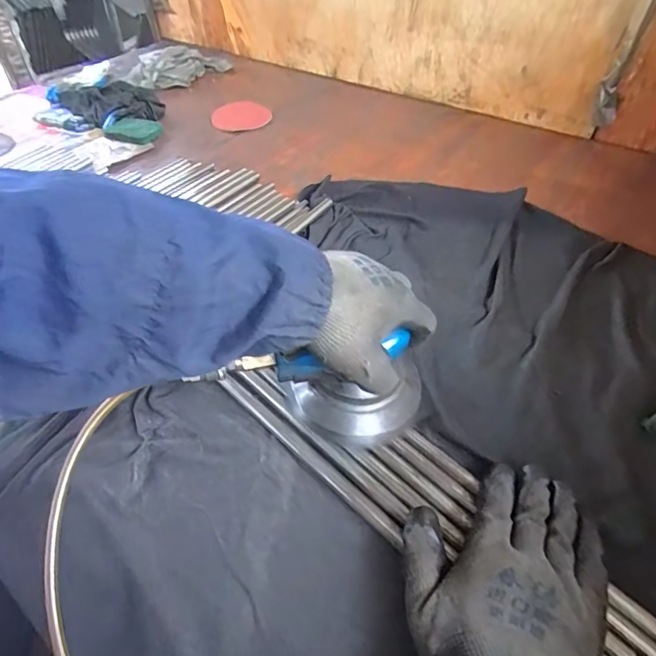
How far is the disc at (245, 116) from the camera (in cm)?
88.2
